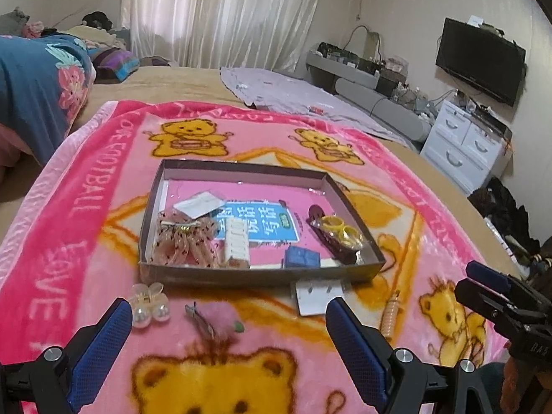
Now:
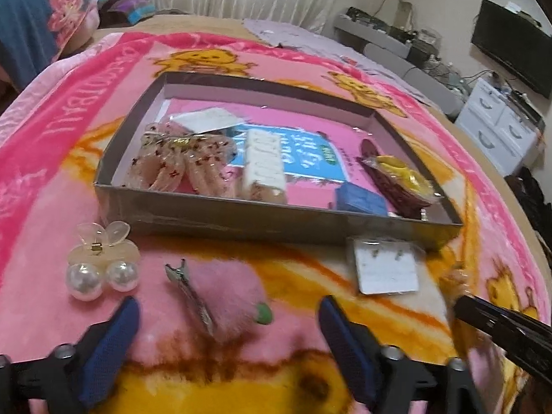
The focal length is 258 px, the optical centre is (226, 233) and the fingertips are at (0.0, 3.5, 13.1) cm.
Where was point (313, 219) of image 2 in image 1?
[267, 274]
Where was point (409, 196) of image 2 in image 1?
[342, 247]
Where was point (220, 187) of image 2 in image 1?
[211, 257]
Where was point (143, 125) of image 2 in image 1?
[155, 210]
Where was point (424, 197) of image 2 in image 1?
[353, 247]
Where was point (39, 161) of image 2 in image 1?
[78, 234]
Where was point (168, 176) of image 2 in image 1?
[181, 254]
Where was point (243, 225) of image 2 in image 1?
[226, 281]
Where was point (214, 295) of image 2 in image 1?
[213, 319]
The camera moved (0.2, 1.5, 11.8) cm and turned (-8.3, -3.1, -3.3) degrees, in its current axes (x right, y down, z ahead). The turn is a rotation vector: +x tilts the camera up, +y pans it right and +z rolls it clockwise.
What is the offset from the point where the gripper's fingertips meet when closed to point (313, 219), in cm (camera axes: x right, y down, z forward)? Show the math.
Same point in image 1: (267, 274)
Lens distortion: too large to triangulate
Depth ~ 14.8 cm
Right of the camera ~ 5.2 cm
Down from the camera ~ -0.9 cm
From the fingertips = (right, down, depth) - fingertips = (5.2, -0.9, 14.8) - (0.0, 3.5, 13.1) = (5.2, -4.4, 1.7) cm
Between the fingers? no
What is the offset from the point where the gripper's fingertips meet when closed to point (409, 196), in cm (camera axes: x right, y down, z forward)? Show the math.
Same point in image 1: (342, 247)
Lens distortion: too large to triangulate
Depth ~ 19.4 cm
Right of the camera ~ 17.0 cm
Down from the camera ~ -3.4 cm
From the fingertips = (right, down, depth) - fingertips = (17.0, -3.4, 19.4) - (0.0, 3.5, 13.1) = (17.0, -6.9, 6.3) cm
Between the fingers? no
